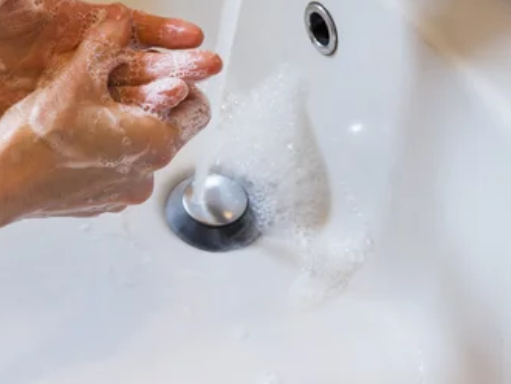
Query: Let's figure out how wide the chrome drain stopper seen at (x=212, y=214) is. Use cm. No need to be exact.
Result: Approx. 6 centimeters.
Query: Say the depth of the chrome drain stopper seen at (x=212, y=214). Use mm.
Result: Approx. 914 millimeters.
